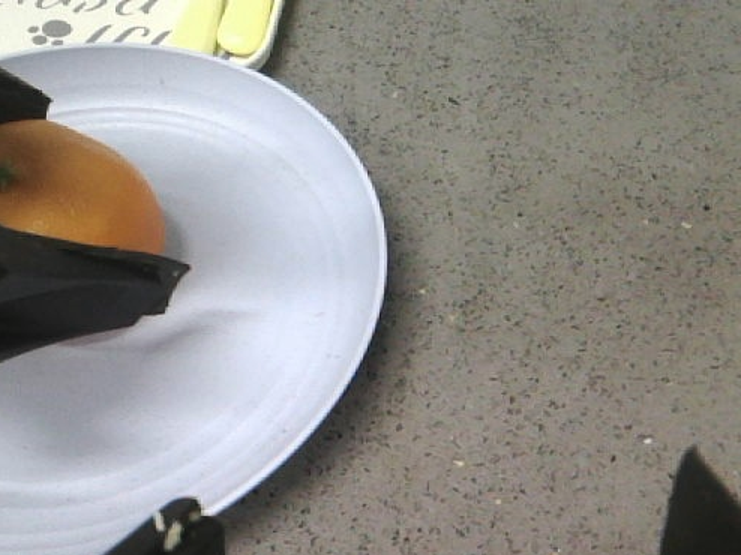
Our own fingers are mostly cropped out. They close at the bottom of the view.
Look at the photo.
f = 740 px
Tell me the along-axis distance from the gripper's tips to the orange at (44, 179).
about 142 mm

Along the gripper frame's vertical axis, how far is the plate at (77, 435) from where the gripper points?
down: 49 mm

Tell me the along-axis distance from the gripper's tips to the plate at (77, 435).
about 129 mm

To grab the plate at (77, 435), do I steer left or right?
left

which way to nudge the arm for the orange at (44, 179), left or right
left

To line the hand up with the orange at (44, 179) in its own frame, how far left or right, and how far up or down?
left: 125 mm; up: 36 mm

